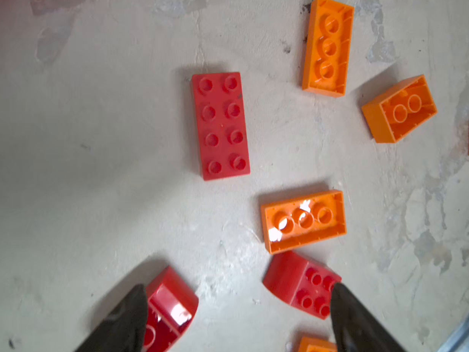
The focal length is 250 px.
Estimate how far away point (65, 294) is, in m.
0.160
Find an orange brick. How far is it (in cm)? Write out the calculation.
Location: (332, 14)
Endpoints: (306, 44), (349, 49)
Apparent size = √((349 - 306)² + (49 - 44)²) = 43 px
Physical size ≈ 3.3 cm
Distance = focal length × physical size / apparent size = 250 × 3.3 / 43 = 19.2 cm
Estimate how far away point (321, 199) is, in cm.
19.2
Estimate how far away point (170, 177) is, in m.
0.173
